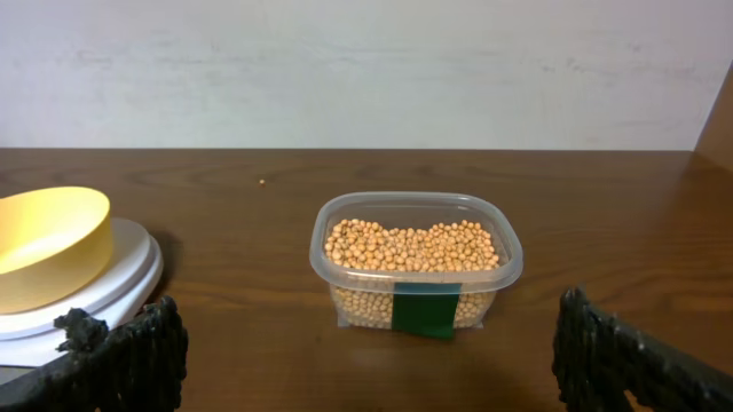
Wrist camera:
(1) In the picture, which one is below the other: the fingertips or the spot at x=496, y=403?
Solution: The spot at x=496, y=403.
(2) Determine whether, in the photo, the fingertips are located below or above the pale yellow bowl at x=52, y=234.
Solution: Below.
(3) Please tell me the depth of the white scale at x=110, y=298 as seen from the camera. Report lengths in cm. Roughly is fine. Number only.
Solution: 28
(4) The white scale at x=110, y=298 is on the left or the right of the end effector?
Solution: left
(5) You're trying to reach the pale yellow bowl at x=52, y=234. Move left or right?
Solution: left
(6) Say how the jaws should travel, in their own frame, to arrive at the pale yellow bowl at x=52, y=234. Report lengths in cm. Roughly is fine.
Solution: left 28, then down 9, then forward 21
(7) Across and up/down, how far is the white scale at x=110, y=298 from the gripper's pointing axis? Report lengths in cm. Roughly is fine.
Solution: left 19, then down 11
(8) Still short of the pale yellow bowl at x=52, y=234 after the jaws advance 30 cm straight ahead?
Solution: No.
